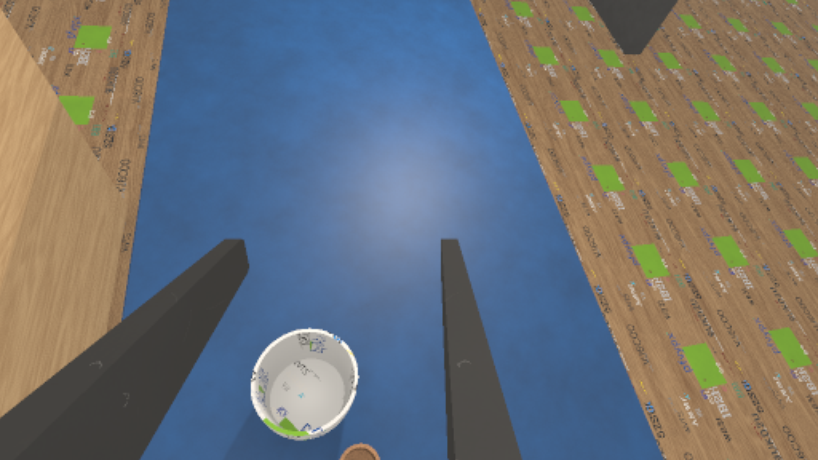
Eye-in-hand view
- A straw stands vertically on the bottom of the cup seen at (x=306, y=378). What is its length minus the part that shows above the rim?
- approx. 6 centimetres
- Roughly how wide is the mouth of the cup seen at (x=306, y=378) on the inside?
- approx. 8 centimetres
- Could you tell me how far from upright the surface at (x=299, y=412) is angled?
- approx. 90°
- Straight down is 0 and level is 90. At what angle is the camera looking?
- approx. 33°
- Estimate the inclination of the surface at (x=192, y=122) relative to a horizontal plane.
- approx. 0°
